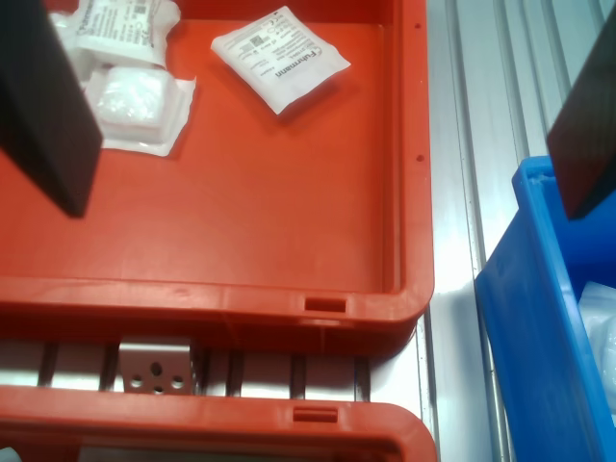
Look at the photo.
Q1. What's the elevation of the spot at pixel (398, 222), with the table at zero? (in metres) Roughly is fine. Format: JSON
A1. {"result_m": 0.07}

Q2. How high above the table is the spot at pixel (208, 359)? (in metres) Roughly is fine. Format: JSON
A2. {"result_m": 0.00}

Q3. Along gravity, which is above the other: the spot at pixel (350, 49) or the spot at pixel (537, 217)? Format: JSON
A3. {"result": "spot at pixel (537, 217)"}

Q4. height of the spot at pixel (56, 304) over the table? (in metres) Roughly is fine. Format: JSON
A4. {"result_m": 0.08}

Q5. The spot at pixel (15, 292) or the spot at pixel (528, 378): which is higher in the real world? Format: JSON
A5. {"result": "spot at pixel (15, 292)"}

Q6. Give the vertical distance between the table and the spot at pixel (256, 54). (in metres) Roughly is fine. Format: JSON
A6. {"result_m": 0.03}

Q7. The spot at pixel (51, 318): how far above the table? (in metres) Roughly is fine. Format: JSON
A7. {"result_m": 0.05}

